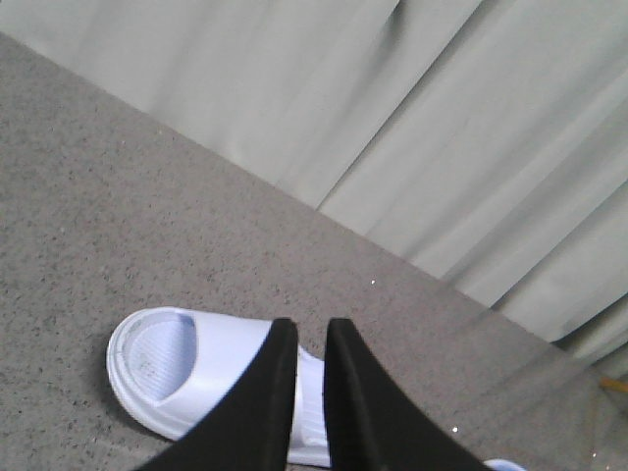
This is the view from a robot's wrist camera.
How far does the camera sit from the slipper at (175, 358)?
A: 532mm
B: 333mm
-> B
Lateral shift needed to align the end effector with the slipper at (175, 358)?
A: 93mm to the left
B: 93mm to the right
-> A
Given the wrist camera frame, should the end effector be moved up or down to point directly at the slipper at (175, 358)?
A: up
B: down
-> B
